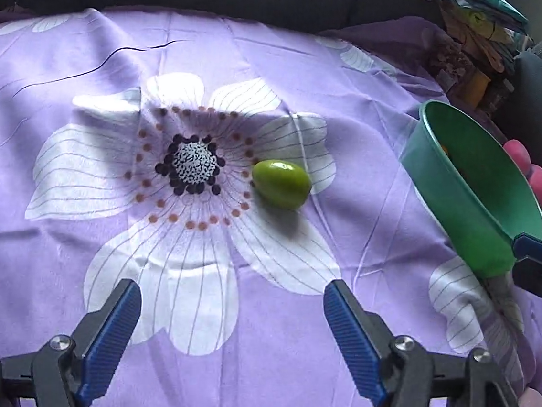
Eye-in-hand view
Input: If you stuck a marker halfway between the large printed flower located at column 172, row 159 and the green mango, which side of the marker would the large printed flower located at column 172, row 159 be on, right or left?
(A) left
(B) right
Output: A
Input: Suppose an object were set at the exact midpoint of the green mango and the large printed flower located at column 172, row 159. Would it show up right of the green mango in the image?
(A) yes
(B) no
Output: B
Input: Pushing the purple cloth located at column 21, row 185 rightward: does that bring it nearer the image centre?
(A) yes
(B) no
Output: A
